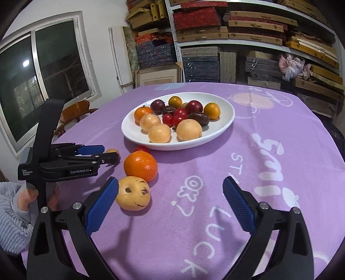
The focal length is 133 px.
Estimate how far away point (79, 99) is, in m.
1.140
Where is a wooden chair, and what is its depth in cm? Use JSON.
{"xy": [74, 112], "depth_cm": 88.0}
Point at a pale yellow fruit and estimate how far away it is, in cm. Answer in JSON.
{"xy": [133, 193], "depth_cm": 13.8}
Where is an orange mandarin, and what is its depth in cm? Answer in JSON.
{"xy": [140, 166], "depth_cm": 16.7}
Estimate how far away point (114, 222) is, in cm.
14.2
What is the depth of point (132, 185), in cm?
14.3
